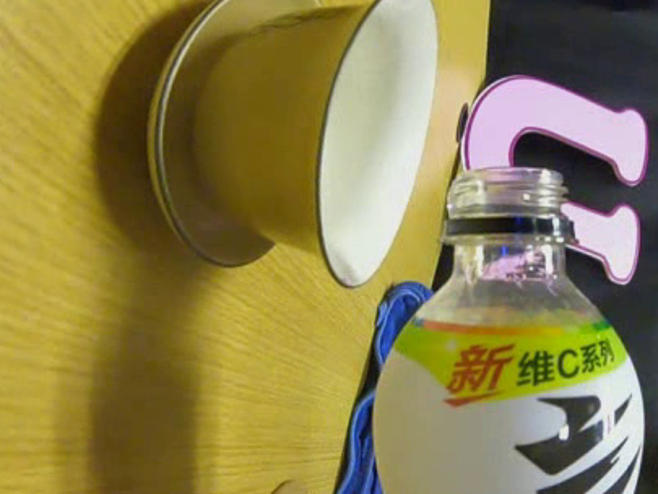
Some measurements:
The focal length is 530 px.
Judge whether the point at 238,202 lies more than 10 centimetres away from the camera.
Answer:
No.
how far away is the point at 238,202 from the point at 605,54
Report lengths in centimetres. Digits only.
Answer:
78.3
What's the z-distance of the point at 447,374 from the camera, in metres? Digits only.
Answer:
0.084
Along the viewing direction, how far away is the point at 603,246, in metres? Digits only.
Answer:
0.581
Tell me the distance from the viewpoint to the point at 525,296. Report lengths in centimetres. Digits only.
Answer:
8.9
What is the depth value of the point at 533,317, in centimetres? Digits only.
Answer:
8.5
